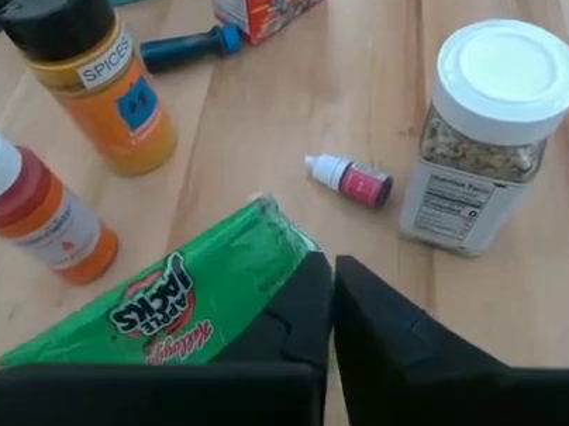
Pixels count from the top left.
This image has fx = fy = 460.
(1) closer to camera: the white-capped jar at 509,80 or the orange spice bottle at 48,2?
Solution: The white-capped jar
(2) Planning a pinch grasp on the white-capped jar at 509,80: how wide is it?
Solution: 0.039m
(3) Tell me how far it is between the orange spice bottle at 48,2 and the red squeeze bottle at 13,197.
Solution: 0.077m
